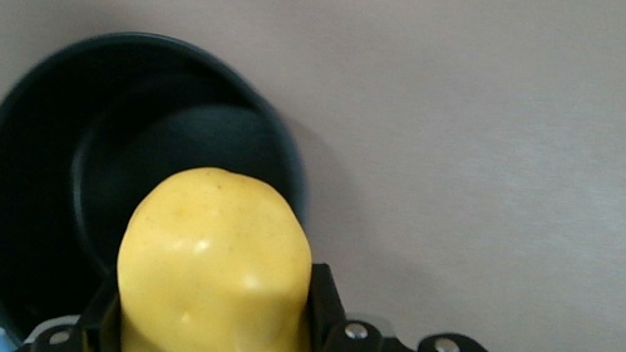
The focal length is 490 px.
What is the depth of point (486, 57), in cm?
27.4
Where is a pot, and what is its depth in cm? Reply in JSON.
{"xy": [48, 185], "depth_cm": 29.3}
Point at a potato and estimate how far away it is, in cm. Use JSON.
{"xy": [212, 287], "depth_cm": 12.3}
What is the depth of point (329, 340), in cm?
11.2
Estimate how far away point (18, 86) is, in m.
0.248
